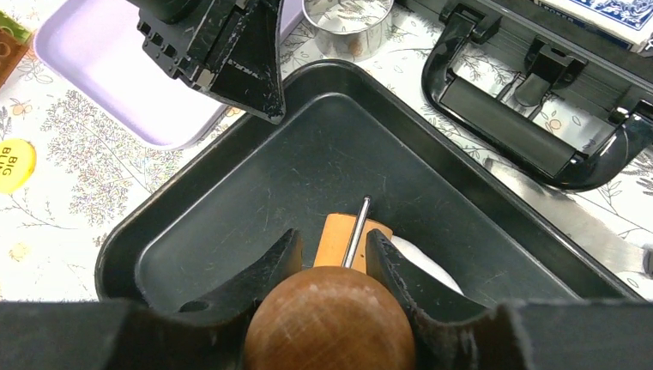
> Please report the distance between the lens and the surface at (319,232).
10.2 inches
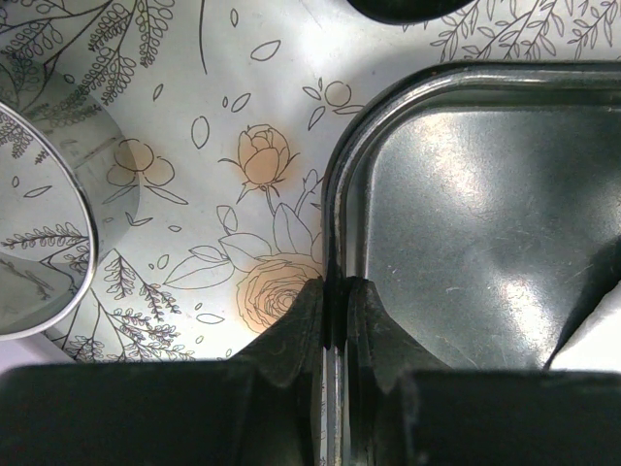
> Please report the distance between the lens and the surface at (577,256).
5.9 inches
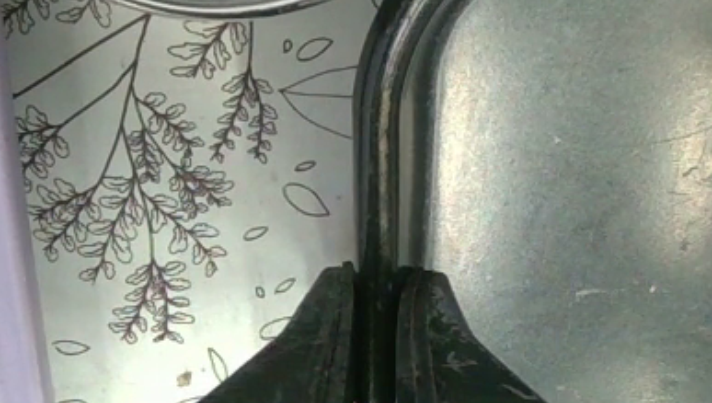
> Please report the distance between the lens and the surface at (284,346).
4.0 inches
